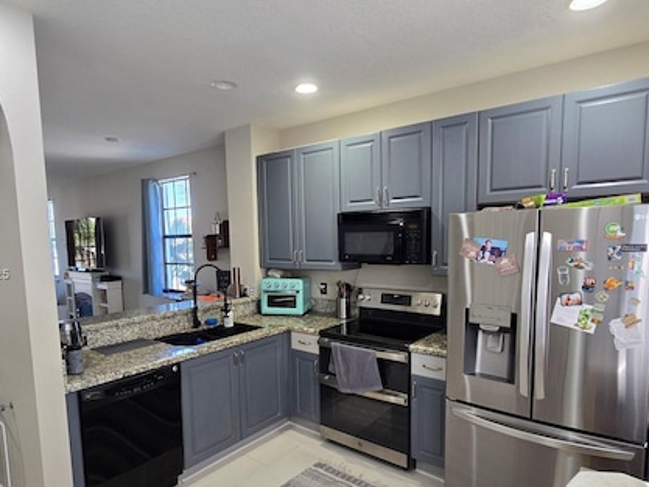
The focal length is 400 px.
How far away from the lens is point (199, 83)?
2714mm

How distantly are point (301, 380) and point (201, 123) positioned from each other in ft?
7.94

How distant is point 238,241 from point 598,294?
290 centimetres

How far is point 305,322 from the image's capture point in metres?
3.32

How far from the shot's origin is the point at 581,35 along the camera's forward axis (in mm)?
2275

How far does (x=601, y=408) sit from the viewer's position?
184 cm

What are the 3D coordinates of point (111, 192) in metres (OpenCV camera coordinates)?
(-3.34, -0.77, 6.16)

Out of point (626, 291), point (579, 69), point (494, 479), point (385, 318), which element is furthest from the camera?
point (385, 318)

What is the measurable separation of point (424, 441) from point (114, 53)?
296 cm

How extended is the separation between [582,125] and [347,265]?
1777 millimetres

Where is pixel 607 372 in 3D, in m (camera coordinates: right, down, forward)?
(1.27, 0.59, 1.82)

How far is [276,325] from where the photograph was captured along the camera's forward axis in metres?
3.23

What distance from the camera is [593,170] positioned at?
88.4 inches

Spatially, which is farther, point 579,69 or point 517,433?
point 579,69

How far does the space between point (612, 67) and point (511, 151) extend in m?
0.72

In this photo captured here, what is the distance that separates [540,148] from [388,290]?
1496 millimetres

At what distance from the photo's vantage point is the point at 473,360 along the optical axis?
2204 millimetres

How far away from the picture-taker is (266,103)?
3.18 meters

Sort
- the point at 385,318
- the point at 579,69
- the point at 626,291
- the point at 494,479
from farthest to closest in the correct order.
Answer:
the point at 385,318 > the point at 579,69 > the point at 494,479 > the point at 626,291

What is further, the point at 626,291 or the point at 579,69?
the point at 579,69

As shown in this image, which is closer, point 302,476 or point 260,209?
point 302,476

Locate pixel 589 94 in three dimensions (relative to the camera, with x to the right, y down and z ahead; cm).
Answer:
(139, -78, 226)

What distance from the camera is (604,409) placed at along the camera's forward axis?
6.02 ft
